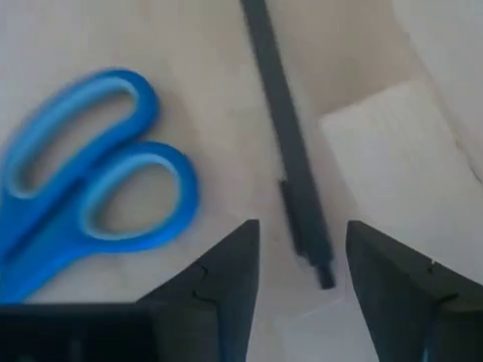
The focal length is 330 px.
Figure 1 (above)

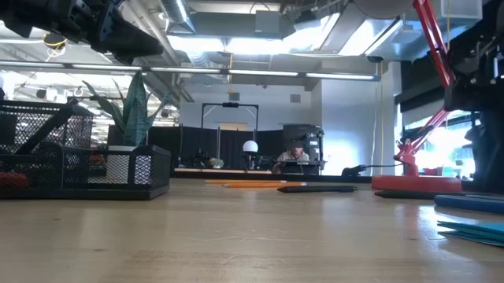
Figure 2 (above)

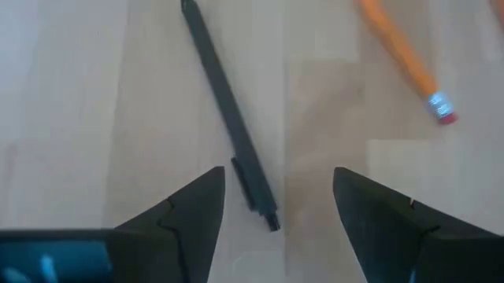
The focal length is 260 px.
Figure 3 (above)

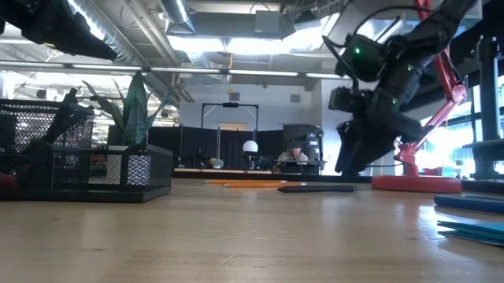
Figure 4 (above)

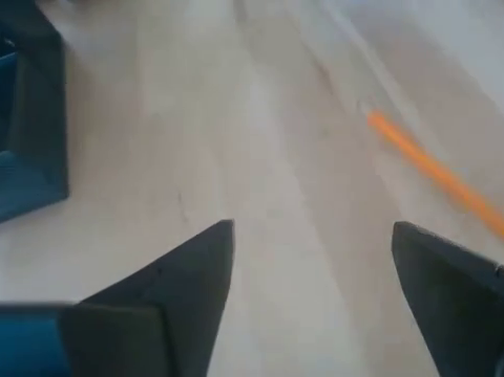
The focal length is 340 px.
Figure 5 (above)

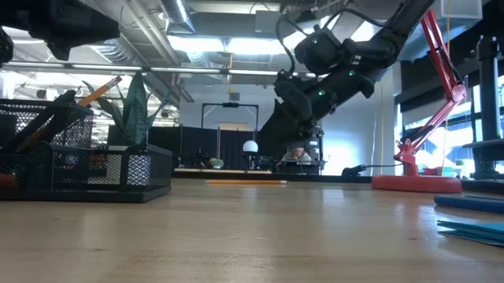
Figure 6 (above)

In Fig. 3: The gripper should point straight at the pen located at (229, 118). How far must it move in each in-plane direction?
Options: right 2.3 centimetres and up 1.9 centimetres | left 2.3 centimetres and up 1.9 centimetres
left 2.3 centimetres and up 1.9 centimetres
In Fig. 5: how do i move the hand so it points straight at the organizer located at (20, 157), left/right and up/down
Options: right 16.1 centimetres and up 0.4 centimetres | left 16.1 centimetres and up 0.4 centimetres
left 16.1 centimetres and up 0.4 centimetres
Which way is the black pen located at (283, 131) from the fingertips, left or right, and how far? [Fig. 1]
Left 1.0 centimetres.
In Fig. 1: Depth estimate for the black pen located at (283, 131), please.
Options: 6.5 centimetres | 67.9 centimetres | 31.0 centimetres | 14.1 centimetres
14.1 centimetres
